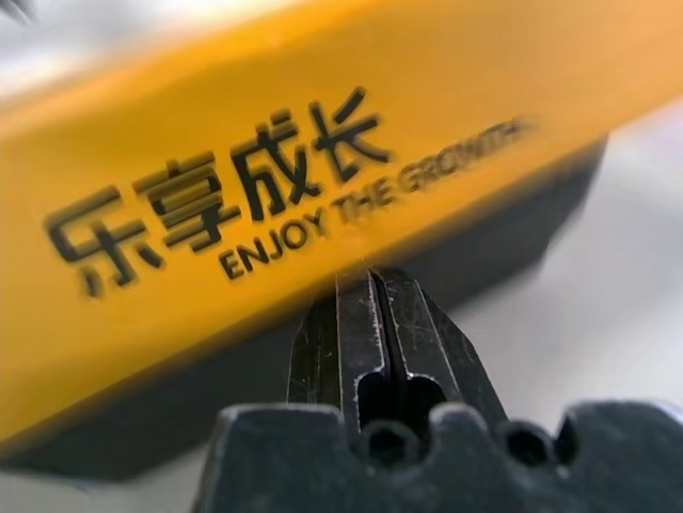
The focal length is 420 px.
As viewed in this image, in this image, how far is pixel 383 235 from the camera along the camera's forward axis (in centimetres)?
7.7

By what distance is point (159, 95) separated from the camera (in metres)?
0.067

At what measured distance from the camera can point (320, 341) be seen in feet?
0.222

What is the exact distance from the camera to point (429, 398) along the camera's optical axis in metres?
0.063

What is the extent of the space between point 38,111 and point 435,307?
0.073 meters

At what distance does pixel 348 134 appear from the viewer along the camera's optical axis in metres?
0.070

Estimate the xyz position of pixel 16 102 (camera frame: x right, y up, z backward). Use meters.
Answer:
(-0.052, 0.025, -0.067)

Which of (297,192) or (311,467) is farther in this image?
(297,192)

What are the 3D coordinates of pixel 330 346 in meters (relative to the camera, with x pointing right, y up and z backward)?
(-0.001, -0.014, -0.066)

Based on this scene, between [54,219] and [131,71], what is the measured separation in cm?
2.7

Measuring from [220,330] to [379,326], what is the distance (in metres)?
0.027

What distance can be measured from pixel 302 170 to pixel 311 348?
0.029 metres

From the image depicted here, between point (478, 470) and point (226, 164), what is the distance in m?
0.056

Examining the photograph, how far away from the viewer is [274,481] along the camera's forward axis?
0.045 metres

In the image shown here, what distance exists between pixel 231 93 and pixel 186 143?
1.1cm

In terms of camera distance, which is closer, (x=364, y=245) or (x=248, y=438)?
(x=248, y=438)

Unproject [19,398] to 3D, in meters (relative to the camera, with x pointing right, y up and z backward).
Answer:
(-0.053, -0.024, -0.069)

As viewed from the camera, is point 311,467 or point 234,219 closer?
point 311,467

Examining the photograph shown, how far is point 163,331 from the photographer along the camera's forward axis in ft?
0.229

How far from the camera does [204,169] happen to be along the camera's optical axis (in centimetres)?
6.9

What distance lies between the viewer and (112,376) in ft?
0.232
